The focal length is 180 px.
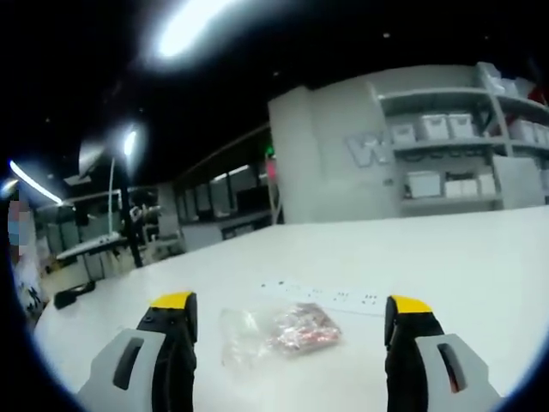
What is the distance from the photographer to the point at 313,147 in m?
2.322

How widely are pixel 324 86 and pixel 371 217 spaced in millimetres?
2078

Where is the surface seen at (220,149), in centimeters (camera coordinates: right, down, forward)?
(-155.7, -150.5, 389.5)

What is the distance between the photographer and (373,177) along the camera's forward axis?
2143mm

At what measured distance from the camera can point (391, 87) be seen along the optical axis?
69.28 inches

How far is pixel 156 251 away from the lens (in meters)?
3.056

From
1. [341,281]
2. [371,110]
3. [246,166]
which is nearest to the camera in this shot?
[341,281]

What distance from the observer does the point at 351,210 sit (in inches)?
92.33

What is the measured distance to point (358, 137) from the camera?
2156 mm

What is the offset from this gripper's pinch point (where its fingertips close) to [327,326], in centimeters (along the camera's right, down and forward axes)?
(3.0, 6.1, 3.1)

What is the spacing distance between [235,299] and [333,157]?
2417 millimetres

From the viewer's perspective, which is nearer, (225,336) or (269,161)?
(225,336)

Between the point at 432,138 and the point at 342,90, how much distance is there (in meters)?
1.556

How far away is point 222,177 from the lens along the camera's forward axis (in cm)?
399.2

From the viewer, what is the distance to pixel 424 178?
4.842 feet

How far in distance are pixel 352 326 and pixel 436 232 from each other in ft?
1.426

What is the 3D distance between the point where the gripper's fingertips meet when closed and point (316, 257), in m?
0.321

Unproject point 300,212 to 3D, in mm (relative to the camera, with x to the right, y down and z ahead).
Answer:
(191, -18, 2555)

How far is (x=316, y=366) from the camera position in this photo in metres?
0.123

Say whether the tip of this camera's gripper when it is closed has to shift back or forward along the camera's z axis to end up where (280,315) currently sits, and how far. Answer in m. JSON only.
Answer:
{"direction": "forward", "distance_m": 0.084}

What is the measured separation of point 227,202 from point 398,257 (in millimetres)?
3976

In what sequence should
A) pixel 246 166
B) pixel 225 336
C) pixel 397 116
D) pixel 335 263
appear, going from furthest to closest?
pixel 246 166, pixel 397 116, pixel 335 263, pixel 225 336

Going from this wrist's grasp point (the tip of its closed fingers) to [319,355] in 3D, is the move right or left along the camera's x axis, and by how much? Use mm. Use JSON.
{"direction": "right", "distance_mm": 21}

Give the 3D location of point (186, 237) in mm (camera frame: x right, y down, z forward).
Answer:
(-1502, 352, 2410)

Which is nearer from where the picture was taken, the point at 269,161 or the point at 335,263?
the point at 335,263

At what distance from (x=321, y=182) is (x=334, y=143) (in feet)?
1.968
